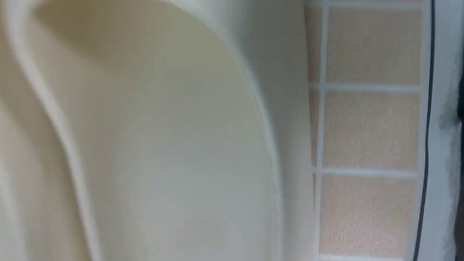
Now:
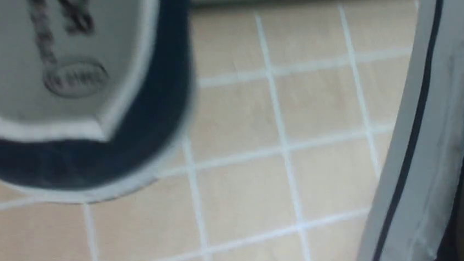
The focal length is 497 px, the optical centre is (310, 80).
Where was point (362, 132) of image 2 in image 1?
out of view
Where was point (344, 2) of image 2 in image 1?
out of view
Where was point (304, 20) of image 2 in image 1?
out of view
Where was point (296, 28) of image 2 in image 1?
out of view
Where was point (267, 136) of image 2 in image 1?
out of view
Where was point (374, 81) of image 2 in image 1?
out of view
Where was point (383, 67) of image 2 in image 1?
out of view
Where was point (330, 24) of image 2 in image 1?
out of view
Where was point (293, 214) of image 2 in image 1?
out of view
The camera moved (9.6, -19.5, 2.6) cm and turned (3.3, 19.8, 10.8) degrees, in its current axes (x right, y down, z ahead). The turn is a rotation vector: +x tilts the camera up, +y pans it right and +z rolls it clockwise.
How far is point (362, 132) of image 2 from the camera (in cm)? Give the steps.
Same point in image 1: out of view, so can't triangulate
Depth ≈ 28.0 cm
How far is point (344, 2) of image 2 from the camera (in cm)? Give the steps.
Same point in image 1: out of view, so can't triangulate
Depth ≈ 29.3 cm
